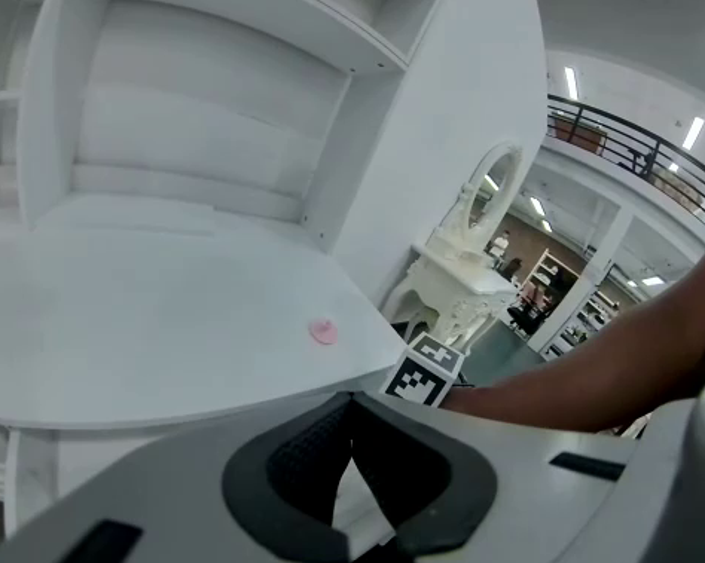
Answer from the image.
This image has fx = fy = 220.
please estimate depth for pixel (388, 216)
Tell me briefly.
Roughly 100.0 cm.
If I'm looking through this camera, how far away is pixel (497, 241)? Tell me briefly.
About 485.5 cm.
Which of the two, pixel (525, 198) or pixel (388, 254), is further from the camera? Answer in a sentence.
That's pixel (525, 198).
